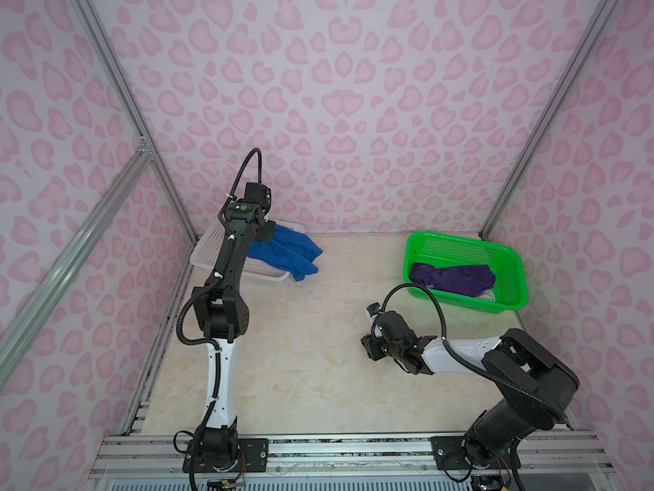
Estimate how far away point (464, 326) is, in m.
0.981
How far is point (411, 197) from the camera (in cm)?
114.0
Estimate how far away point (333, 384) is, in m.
0.864
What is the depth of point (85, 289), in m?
0.733
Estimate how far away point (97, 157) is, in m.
0.768
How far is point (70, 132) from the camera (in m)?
0.686
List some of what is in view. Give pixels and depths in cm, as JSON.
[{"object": "left diagonal aluminium strut", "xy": [137, 161], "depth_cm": 88.1}]
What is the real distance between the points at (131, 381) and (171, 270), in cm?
39.4
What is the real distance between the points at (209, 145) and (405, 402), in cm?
96.7
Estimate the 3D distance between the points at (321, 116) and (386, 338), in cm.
66.4
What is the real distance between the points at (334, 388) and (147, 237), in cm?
74.9
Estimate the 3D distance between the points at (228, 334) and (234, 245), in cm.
18.8
